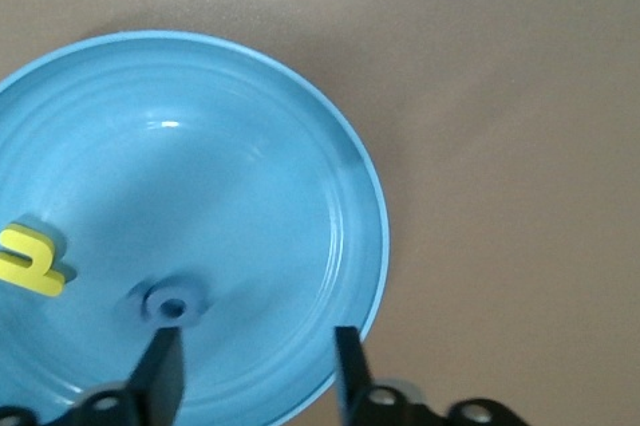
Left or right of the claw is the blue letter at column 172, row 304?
left
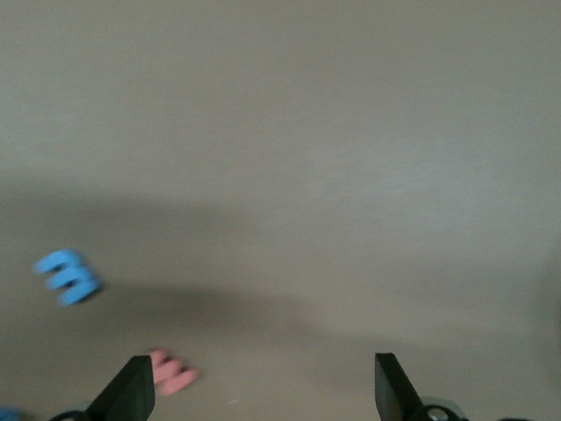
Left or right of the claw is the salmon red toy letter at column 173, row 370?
left
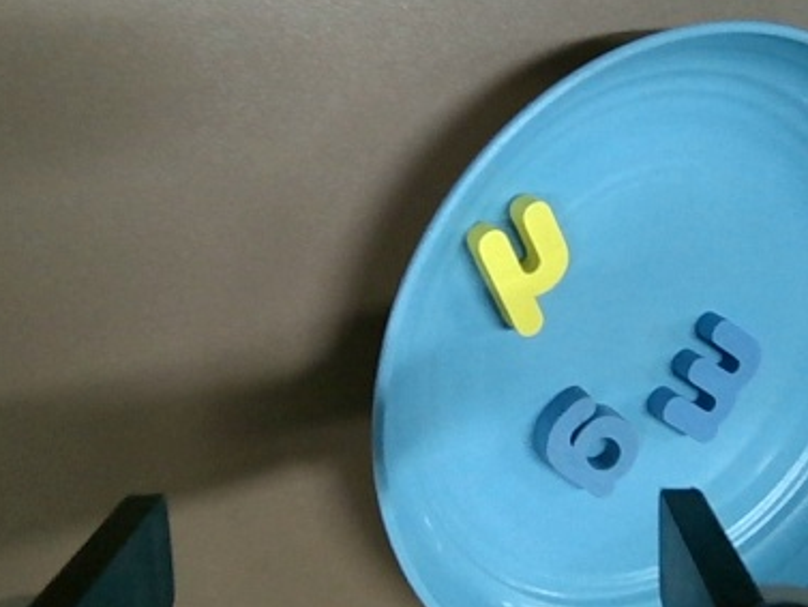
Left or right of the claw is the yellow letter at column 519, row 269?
right
